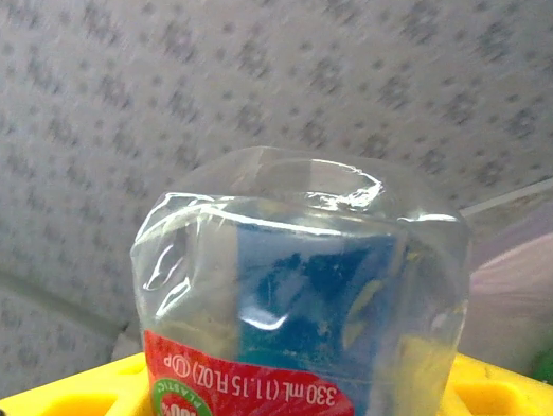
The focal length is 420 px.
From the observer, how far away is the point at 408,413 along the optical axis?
0.065 meters

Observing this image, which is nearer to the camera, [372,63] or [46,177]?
[372,63]

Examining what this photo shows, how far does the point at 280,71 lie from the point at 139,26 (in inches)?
6.48

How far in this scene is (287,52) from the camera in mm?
469

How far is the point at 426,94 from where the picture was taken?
0.498m

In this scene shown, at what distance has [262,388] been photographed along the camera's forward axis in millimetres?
60

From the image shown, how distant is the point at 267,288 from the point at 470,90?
0.510 meters

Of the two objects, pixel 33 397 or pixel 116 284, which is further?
pixel 116 284

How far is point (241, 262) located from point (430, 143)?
0.541 metres

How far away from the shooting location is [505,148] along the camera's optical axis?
548mm

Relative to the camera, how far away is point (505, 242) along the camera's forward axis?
0.233 meters

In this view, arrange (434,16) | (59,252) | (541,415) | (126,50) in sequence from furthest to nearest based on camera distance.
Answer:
(59,252)
(126,50)
(434,16)
(541,415)

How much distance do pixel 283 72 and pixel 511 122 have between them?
0.969 ft

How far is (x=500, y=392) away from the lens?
0.069 metres

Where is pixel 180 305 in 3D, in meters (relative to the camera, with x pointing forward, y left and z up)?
(0.065, 0.015, -0.015)

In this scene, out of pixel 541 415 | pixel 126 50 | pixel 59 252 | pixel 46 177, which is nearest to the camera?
pixel 541 415

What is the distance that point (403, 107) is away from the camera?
20.18 inches

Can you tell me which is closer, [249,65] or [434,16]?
[434,16]

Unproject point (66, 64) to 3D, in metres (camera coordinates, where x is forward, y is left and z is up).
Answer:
(0.499, 0.254, 0.174)

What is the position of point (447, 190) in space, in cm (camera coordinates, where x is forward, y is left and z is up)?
(61.3, -25.5, 2.6)

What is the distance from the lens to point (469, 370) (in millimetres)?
75

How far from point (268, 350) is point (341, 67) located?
0.464 metres

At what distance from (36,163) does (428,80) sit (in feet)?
1.864
